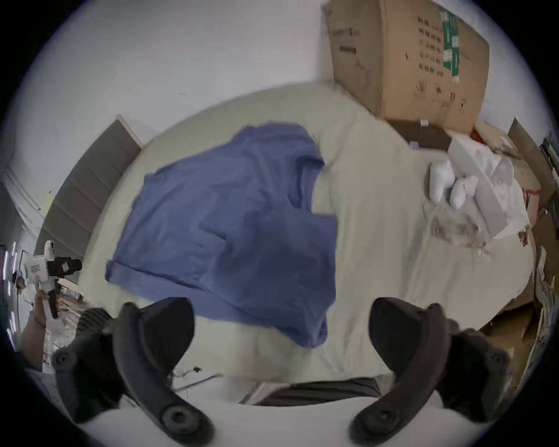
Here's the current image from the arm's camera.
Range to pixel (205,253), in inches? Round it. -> Approximately 11 in.
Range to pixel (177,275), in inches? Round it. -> Approximately 11 in.
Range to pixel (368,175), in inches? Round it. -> Approximately 12 in.
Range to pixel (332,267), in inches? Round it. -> Approximately 9 in.
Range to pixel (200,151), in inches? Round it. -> Approximately 20 in.
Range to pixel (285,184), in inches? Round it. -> Approximately 13 in.
